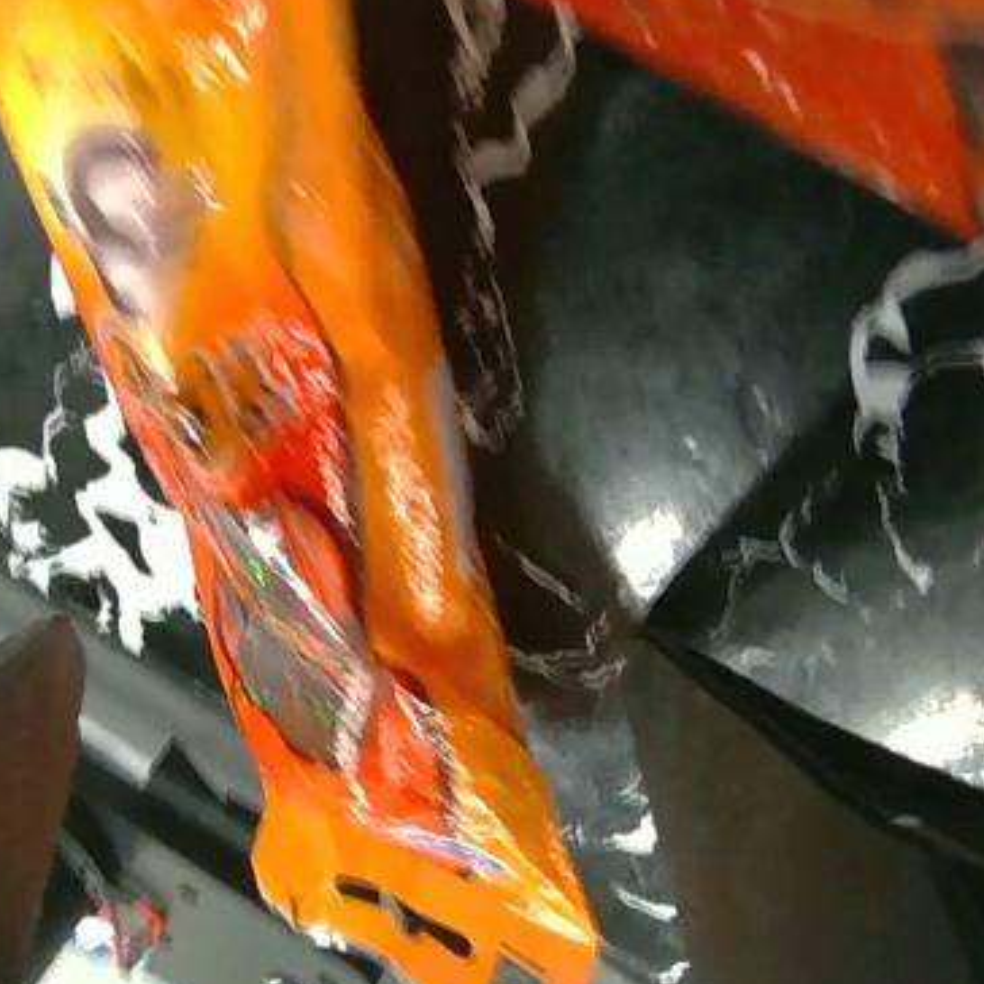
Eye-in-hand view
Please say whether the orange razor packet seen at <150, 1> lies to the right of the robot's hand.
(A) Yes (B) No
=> (B) No
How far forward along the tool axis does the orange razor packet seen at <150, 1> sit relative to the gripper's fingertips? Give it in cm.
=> 0.7 cm
